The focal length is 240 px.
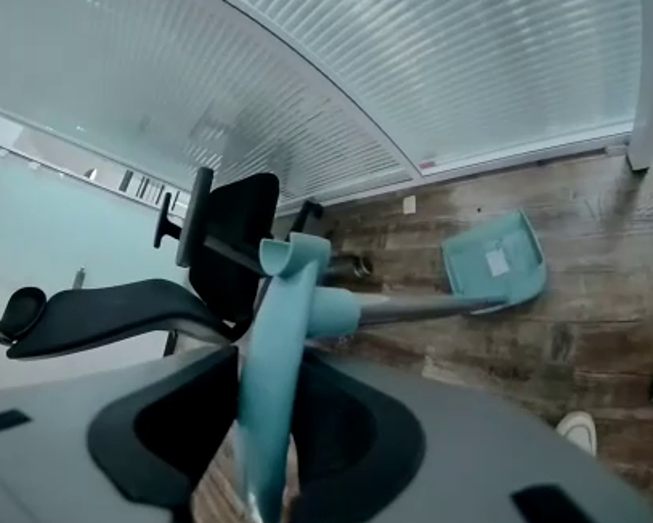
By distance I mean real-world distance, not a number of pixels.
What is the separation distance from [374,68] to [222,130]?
0.518m

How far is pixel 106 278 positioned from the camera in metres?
1.438

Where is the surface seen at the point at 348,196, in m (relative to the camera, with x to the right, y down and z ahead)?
(0.098, -0.265, 0.988)

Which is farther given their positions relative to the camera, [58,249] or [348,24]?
[58,249]

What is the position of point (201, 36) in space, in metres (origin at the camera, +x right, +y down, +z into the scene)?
(-0.243, -0.483, 0.340)

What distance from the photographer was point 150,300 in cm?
59.6

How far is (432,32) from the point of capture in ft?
1.068

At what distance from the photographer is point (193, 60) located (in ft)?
1.314

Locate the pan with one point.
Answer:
(494, 262)

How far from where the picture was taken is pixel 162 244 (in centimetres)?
178.4

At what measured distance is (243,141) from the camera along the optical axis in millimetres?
731

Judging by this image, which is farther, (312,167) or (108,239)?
(108,239)

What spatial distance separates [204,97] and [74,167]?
74.52 inches

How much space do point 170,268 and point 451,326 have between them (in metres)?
2.043

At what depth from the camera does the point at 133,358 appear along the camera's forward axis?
162.8 centimetres

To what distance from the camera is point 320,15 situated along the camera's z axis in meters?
0.315

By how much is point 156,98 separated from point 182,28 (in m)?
0.299

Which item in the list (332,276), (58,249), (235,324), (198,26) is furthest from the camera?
(58,249)
